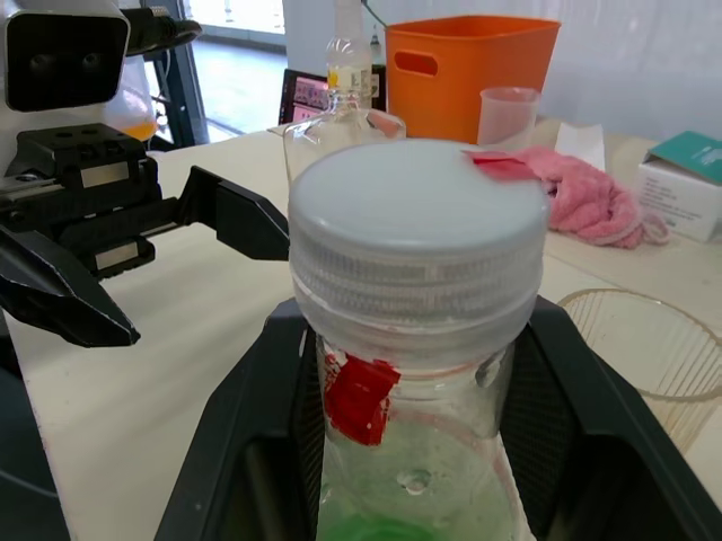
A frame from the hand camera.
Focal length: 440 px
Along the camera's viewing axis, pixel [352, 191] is 64 mm out.
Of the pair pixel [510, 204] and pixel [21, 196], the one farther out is pixel [21, 196].
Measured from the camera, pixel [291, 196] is 65 mm away.
